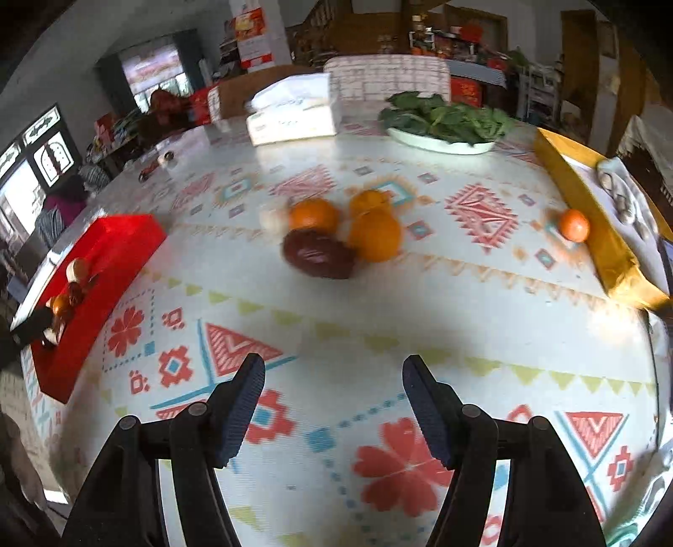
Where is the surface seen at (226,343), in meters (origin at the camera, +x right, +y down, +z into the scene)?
(-0.069, 0.035, 0.156)

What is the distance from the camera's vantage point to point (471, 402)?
112mm

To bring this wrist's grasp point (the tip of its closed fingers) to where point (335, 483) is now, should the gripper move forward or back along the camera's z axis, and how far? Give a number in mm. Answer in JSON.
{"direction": "back", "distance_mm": 30}

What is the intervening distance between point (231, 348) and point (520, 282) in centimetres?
20.3

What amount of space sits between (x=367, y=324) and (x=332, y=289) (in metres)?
0.035

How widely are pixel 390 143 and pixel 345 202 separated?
153 mm

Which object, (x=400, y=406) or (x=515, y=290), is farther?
(x=515, y=290)

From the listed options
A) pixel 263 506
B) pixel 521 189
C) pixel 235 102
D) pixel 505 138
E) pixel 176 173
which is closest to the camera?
pixel 263 506

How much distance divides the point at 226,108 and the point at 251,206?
0.866 metres

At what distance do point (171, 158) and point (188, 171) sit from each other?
195 millimetres

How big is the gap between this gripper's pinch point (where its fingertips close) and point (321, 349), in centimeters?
1.8

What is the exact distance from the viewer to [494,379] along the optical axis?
0.116 metres

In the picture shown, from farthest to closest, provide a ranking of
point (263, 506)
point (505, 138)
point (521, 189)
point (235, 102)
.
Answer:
point (235, 102) → point (505, 138) → point (521, 189) → point (263, 506)

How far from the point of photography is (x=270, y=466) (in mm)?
108

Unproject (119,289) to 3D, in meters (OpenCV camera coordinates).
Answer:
(-0.222, -0.001, 0.202)

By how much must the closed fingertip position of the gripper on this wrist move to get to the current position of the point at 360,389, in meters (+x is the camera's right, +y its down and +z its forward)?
(0.014, 0.015, -0.002)

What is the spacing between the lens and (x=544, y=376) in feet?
0.354

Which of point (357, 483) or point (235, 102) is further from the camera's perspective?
point (235, 102)

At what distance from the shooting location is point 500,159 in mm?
258

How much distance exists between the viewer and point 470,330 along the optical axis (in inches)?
5.37

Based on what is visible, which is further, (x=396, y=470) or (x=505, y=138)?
(x=505, y=138)

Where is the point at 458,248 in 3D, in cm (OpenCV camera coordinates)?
(9.4, -3.2, 17.5)

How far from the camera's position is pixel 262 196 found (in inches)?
10.23

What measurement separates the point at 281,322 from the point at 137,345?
13.1cm

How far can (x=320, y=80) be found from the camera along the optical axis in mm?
294

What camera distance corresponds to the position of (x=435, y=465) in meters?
0.097

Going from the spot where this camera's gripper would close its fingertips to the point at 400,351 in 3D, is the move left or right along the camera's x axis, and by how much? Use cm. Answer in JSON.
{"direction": "right", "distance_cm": 3.7}
